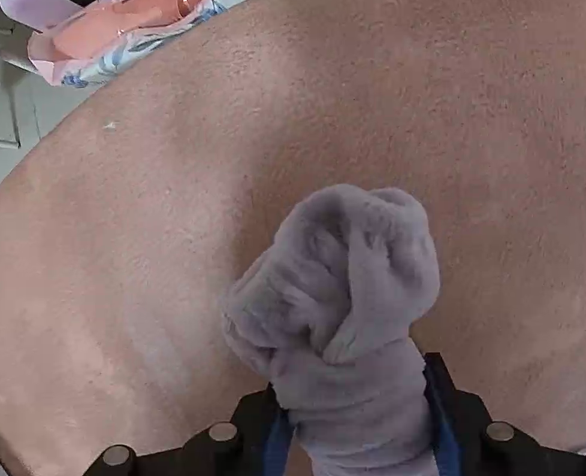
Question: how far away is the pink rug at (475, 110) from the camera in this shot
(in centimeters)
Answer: 8.8 centimeters

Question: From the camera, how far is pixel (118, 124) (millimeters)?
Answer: 105 millimeters

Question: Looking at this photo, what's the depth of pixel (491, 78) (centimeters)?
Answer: 8.6 centimeters

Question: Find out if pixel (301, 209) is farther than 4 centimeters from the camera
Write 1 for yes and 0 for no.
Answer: 1

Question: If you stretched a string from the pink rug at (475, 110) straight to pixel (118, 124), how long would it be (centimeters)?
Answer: 10.7 centimeters

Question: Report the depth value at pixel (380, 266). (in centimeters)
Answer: 8.2 centimeters

